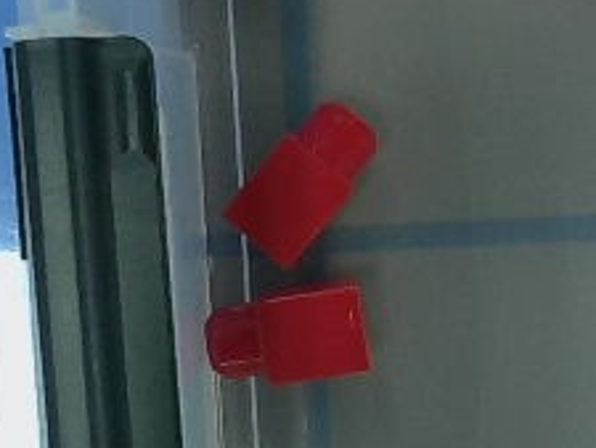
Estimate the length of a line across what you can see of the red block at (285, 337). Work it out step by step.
Real size ≈ 3.0 cm
Opposite edges: (279, 295), (293, 381)
Size in the image = √((293 - 279)² + (381 - 295)²) = 87 px
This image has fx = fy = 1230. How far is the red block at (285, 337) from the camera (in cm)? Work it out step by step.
Distance = focal length × real size / size in the image = 1230 × 3.0 / 87 = 42.4 cm
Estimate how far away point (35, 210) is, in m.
0.290
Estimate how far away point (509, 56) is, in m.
0.459
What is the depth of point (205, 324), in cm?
44.9
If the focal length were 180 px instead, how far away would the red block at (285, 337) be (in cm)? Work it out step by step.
Distance = focal length × real size / size in the image = 180 × 3.0 / 87 = 6.2 cm
